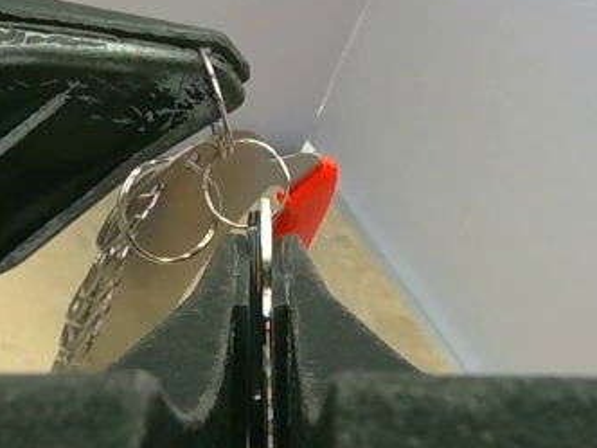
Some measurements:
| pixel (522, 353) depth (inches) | 28.9 |
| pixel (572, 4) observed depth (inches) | 25.7 |
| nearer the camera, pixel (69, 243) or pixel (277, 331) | pixel (277, 331) |
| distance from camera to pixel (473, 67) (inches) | 29.7 |
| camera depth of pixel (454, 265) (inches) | 31.6 |
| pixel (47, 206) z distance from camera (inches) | 6.5 |
